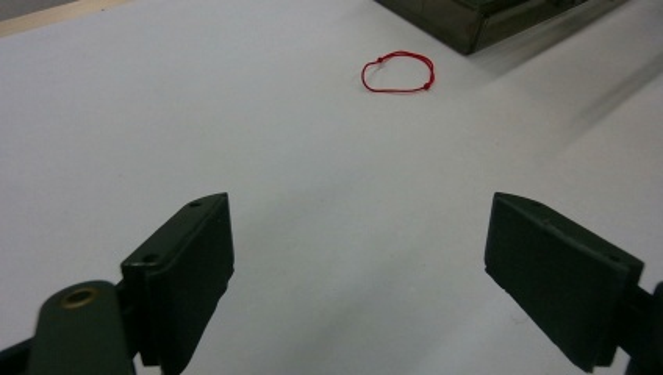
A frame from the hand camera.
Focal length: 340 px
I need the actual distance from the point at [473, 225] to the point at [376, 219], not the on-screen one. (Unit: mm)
around 51 mm
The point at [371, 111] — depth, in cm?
around 23.5 cm
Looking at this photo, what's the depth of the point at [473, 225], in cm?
around 17.9 cm
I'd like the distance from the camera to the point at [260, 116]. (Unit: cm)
around 23.5 cm
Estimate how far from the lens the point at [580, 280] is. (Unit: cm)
around 6.8 cm
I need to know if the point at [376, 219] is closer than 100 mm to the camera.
no
